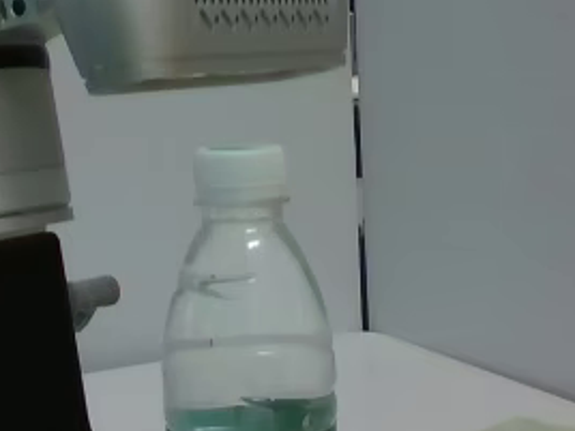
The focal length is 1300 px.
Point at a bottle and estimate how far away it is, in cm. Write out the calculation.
Location: (245, 339)
Edges: (166, 385), (333, 378)
Size in the image = √((333 − 166)² + (385 − 378)²) = 167 px
True size ≈ 5.7 cm
Depth = focal length × true size ÷ size in the image = 1300 × 5.7 ÷ 167 = 44.4 cm
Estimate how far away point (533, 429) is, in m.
0.510
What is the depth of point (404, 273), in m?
0.890
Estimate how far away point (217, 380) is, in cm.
43.2
